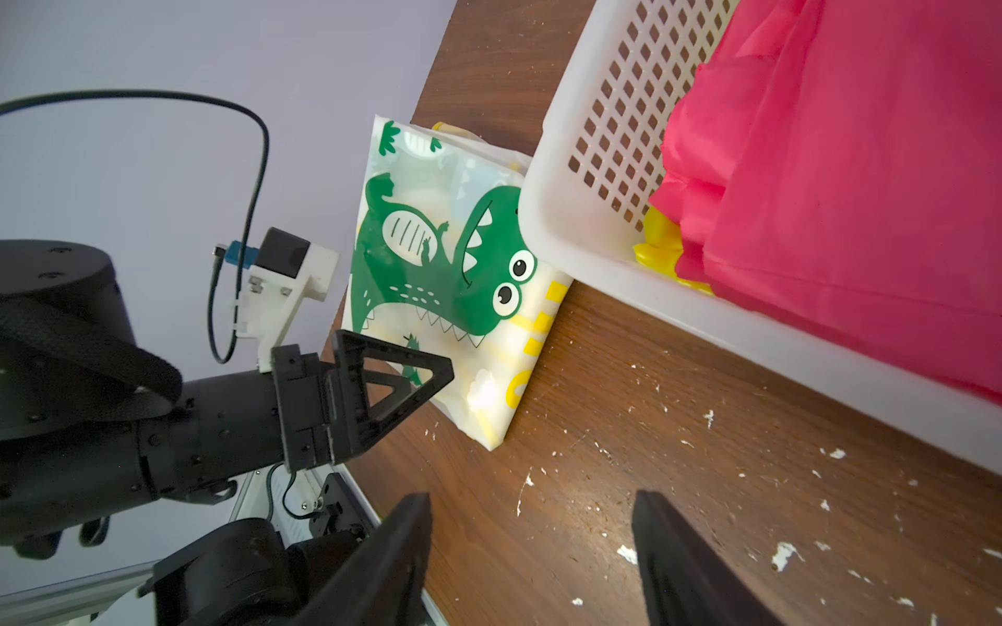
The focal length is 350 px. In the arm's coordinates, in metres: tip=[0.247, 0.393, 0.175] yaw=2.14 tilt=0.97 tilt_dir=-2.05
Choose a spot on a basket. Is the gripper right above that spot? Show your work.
Basket: at (596, 170)
Spot straight below the gripper: (670, 477)
Error right in the image ≈ -0.003 m
Error up in the image ≈ 0.161 m
Image right, in the arm's axes = (cos(yaw), sin(yaw)) = (cos(2.14), sin(2.14)) = (-0.539, 0.842)
Image up, in the arm's axes = (-sin(yaw), cos(yaw)) = (-0.842, -0.539)
Move = error right × image right + error up × image up = -0.003 × (-0.539, 0.842) + 0.161 × (-0.842, -0.539) = (-0.134, -0.089) m
Target = tip + move = (0.247, 0.393) + (-0.134, -0.089) = (0.113, 0.304) m
Length of the move = √((-0.134)² + (-0.089)²) = 0.161 m
Lined up (within 0.02 m)? 0.161 ≥ 0.02, so no
